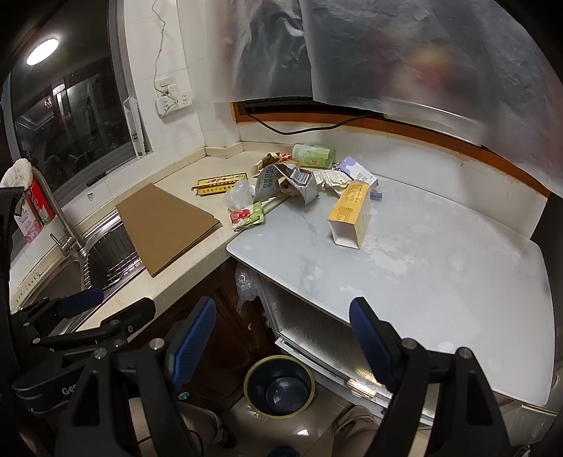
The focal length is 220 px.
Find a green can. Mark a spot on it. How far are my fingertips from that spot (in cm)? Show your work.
Where the fingertips would meet: at (284, 300), depth ≈ 12.9 cm
Green can: at (312, 154), depth ≈ 51.2 cm
Ahead = object depth − fingertip depth = 51.2 − 12.9 = 38.3 cm
Right of the fingertips ≈ 7.5 cm
Down from the fingertips ≈ -25.4 cm
Straight-line distance = √(ahead² + right² + down²) = √(38.3² + 7.5² + (-25.4)²) = 46.6 cm
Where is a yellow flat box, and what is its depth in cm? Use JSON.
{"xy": [220, 183], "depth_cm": 49.3}
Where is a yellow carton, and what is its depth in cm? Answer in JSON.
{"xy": [349, 210], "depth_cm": 30.4}
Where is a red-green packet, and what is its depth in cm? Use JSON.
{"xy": [248, 214], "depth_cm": 37.3}
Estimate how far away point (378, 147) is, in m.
0.444
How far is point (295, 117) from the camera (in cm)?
54.0
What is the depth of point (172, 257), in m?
0.334
